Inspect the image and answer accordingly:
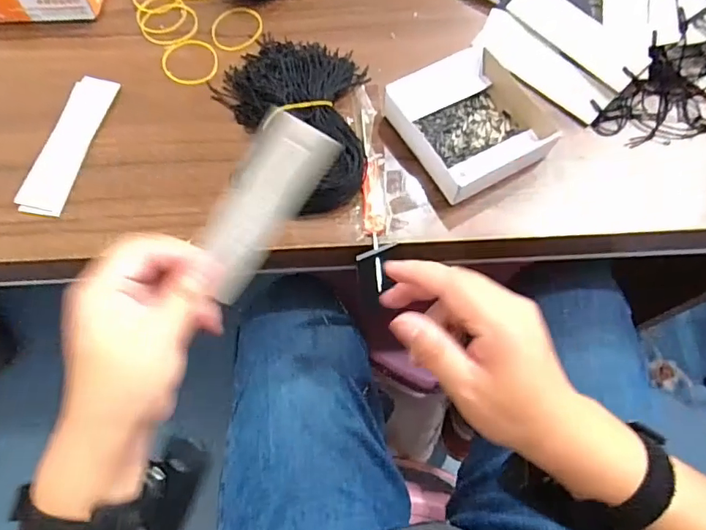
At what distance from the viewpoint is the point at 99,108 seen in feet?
1.379

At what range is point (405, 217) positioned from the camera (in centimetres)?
38.5

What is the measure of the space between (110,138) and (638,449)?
0.438 metres

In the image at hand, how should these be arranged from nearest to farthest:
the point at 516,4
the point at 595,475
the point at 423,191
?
the point at 595,475, the point at 423,191, the point at 516,4

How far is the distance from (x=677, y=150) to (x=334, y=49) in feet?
0.976

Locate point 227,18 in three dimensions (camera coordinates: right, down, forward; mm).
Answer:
(-115, -226, 462)

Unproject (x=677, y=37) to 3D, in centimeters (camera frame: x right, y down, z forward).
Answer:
(25.6, -17.9, 39.7)

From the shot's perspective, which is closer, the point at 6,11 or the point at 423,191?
the point at 423,191

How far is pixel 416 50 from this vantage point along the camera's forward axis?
447mm

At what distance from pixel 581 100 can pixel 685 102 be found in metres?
0.089

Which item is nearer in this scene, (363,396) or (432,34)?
(432,34)

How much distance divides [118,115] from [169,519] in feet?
1.039

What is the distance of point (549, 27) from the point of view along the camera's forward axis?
42.8cm

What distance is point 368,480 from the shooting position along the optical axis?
47.0 centimetres

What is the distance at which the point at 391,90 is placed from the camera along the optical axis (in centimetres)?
39.3

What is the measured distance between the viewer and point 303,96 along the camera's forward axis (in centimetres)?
39.9

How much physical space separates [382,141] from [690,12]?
26.2cm

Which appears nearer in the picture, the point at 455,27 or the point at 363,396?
the point at 455,27

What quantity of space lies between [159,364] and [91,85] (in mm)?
278

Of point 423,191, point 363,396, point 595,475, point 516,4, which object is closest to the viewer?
point 595,475

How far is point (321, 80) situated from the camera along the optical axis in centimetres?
40.9

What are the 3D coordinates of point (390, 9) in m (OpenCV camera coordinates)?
(0.035, -0.237, 0.466)

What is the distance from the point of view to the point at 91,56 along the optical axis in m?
0.452
